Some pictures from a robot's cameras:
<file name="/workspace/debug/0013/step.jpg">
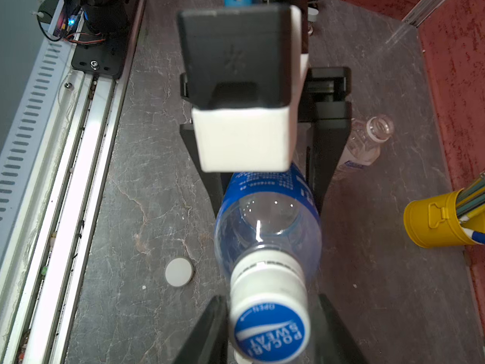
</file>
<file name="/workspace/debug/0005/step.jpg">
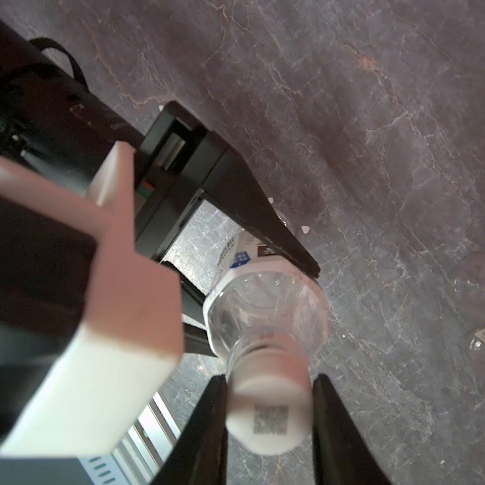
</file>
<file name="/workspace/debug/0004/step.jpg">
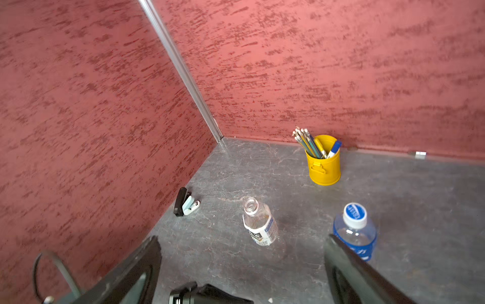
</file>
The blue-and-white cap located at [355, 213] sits 0.246 m from the gripper's fingertips.
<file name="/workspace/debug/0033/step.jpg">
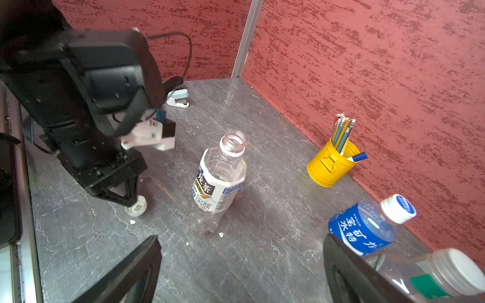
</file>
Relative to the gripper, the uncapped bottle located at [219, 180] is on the left.
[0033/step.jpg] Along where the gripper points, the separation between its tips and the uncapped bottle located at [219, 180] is 0.105 m.
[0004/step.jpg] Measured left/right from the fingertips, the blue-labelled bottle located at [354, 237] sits 0.184 m right.
